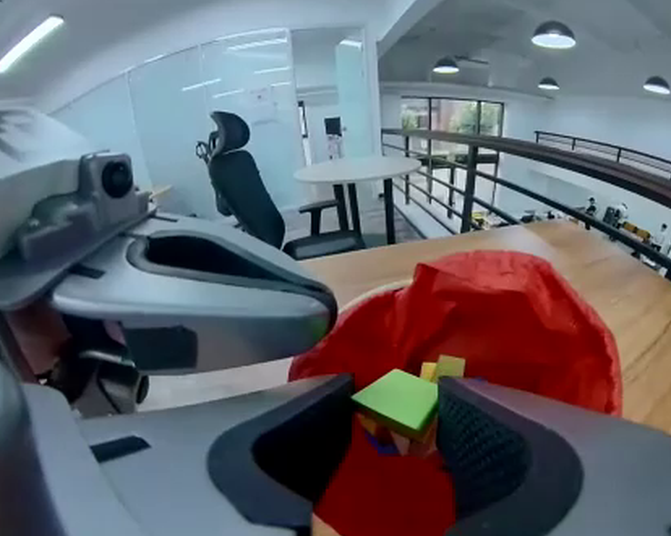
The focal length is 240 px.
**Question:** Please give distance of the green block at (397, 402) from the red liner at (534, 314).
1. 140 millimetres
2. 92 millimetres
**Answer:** 2

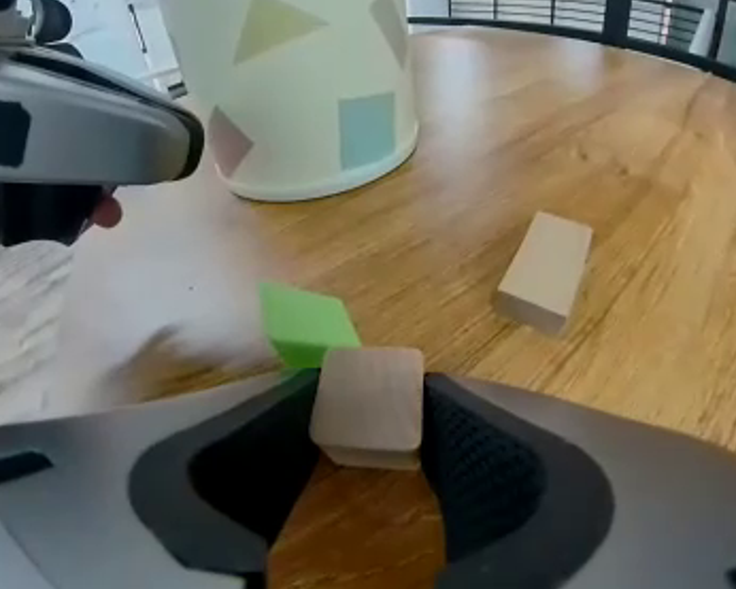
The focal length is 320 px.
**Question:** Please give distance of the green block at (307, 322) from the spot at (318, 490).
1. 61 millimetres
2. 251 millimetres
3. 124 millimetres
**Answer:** 1

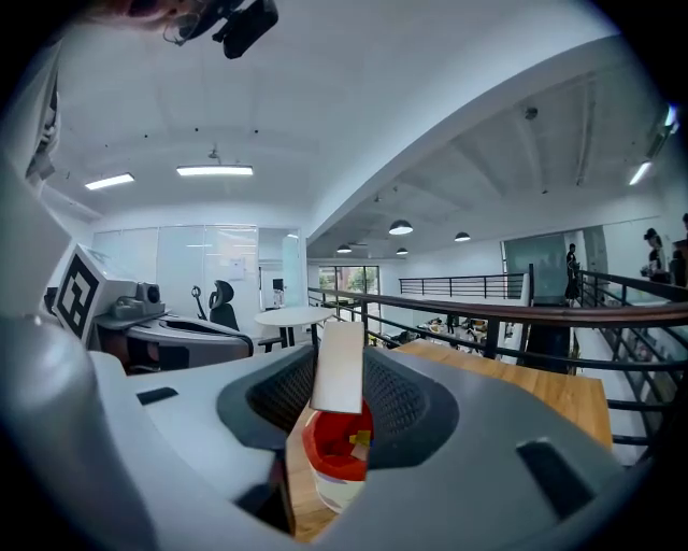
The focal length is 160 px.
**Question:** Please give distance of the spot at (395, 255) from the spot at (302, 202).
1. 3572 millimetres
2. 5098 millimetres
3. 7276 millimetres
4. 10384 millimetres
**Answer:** 2

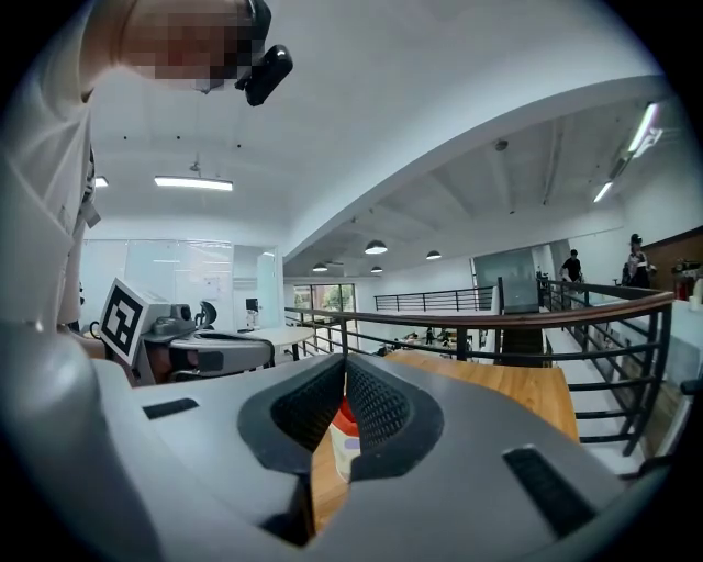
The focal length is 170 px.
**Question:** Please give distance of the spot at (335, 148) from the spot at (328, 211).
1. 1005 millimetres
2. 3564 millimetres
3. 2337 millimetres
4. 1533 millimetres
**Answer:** 1

